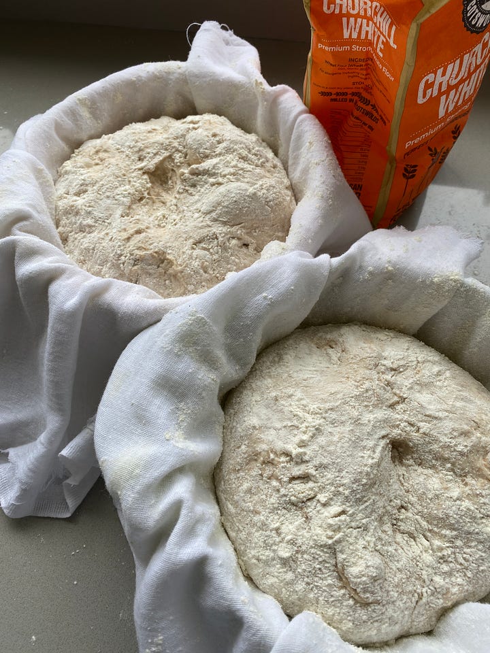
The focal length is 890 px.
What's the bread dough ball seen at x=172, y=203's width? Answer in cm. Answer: ~19.5 cm
